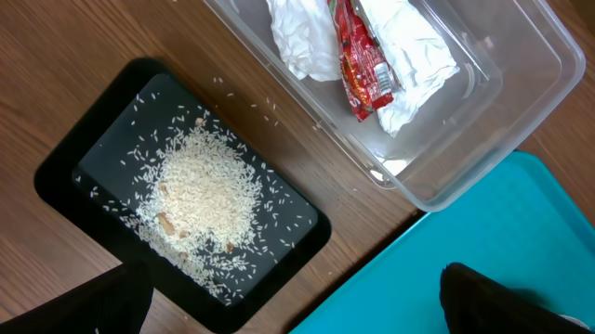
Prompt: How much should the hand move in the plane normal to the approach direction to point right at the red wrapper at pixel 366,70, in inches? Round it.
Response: right by 3 inches, then up by 1 inch

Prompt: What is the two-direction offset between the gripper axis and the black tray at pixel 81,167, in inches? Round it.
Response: left by 10 inches, then down by 3 inches

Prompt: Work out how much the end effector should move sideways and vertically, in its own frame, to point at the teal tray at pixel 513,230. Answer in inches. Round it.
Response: right by 11 inches, then down by 7 inches

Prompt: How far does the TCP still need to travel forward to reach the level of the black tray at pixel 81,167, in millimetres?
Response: 234 millimetres

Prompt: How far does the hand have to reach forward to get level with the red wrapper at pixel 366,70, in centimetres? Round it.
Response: 26 centimetres

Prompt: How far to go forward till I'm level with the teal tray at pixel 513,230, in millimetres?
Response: 239 millimetres

